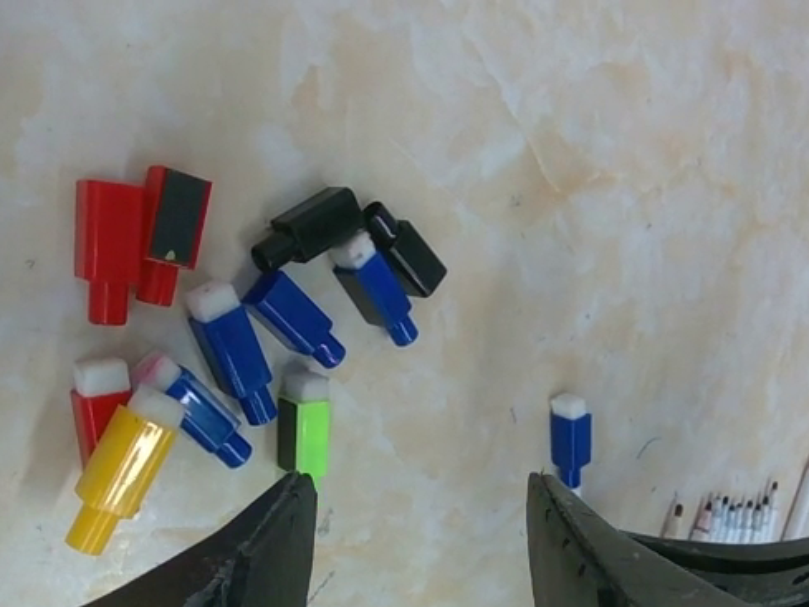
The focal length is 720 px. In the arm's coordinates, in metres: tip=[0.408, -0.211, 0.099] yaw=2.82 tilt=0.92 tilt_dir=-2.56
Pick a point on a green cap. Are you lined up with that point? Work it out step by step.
Green cap: pixel (305, 435)
Spot straight below the gripper: (256, 426)
Error right in the picture ~ 0.014 m
Error up in the picture ~ -0.004 m
Picture right, in the arm's axes = (cos(yaw), sin(yaw)) = (cos(2.82), sin(2.82)) = (-0.949, 0.316)
Picture up, in the arm's axes = (-sin(yaw), cos(yaw)) = (-0.316, -0.949)
Move = error right * picture right + error up * picture up = 0.014 * (-0.949, 0.316) + (-0.004) * (-0.316, -0.949) = (-0.012, 0.008) m
Target = tip + move = (0.408, -0.211) + (-0.012, 0.008) = (0.396, -0.203) m
Distance to move = sqrt((-0.012)**2 + 0.008**2) = 0.014 m
Lined up (within 0.02 m)? 0.014 < 0.02, so yes
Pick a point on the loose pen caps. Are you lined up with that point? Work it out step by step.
Loose pen caps: pixel (237, 339)
Spot straight below the gripper: (256, 426)
Error right in the picture ~ -0.006 m
Error up in the picture ~ 0.025 m
Picture right, in the arm's axes = (cos(yaw), sin(yaw)) = (cos(2.82), sin(2.82)) = (-0.949, 0.316)
Picture up, in the arm's axes = (-sin(yaw), cos(yaw)) = (-0.316, -0.949)
Move = error right * picture right + error up * picture up = -0.006 * (-0.949, 0.316) + 0.025 * (-0.316, -0.949) = (-0.002, -0.026) m
Target = tip + move = (0.408, -0.211) + (-0.002, -0.026) = (0.406, -0.237) m
Distance to move = sqrt((-0.002)**2 + (-0.026)**2) = 0.026 m
Lined up (within 0.02 m)? 0.026 >= 0.02, so no
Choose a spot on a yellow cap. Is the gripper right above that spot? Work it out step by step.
Yellow cap: pixel (118, 472)
Spot straight below the gripper: (256, 426)
Error right in the picture ~ -0.042 m
Error up in the picture ~ -0.003 m
Picture right, in the arm's axes = (cos(yaw), sin(yaw)) = (cos(2.82), sin(2.82)) = (-0.949, 0.316)
Picture up, in the arm's axes = (-sin(yaw), cos(yaw)) = (-0.316, -0.949)
Move = error right * picture right + error up * picture up = -0.042 * (-0.949, 0.316) + (-0.003) * (-0.316, -0.949) = (0.041, -0.010) m
Target = tip + move = (0.408, -0.211) + (0.041, -0.010) = (0.449, -0.221) m
Distance to move = sqrt(0.041**2 + (-0.010)**2) = 0.042 m
Lined up (within 0.02 m)? 0.042 >= 0.02, so no
